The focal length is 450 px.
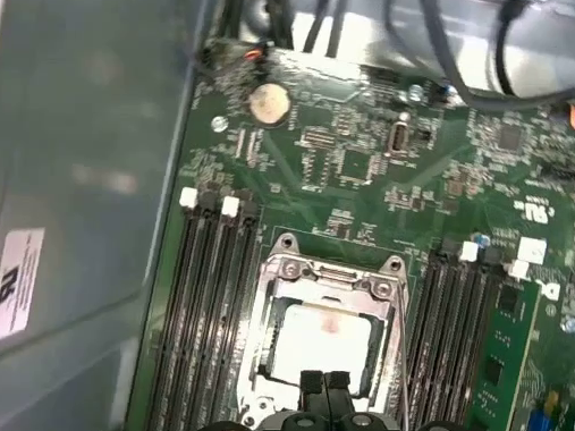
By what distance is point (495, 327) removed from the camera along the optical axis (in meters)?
0.211

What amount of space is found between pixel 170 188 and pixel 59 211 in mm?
95

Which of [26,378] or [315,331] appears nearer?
[26,378]

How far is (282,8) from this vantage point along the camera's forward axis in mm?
238

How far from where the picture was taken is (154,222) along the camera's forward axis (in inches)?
8.76

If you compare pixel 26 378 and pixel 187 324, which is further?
pixel 187 324

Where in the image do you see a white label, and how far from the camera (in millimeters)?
(8, 285), 120 millimeters

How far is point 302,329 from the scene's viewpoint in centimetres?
22.0

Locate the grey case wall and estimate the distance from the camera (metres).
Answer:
(86, 110), 0.137 metres

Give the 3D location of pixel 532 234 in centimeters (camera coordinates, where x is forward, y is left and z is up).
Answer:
(22.3, -12.4, -0.9)

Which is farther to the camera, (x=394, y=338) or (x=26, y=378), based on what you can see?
(x=394, y=338)

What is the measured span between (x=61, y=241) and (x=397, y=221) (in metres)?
0.152

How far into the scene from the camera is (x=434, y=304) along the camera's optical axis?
0.223 metres

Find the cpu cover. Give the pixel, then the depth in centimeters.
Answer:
(337, 271), 22.2 centimeters

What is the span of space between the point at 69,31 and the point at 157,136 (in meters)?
0.088

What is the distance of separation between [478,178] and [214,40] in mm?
151

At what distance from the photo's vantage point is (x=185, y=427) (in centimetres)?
22.9

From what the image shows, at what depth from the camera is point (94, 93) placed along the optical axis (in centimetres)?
14.0

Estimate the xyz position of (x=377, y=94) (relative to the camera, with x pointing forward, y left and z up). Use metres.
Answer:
(0.227, -0.045, 0.061)

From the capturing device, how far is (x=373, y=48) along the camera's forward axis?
240mm
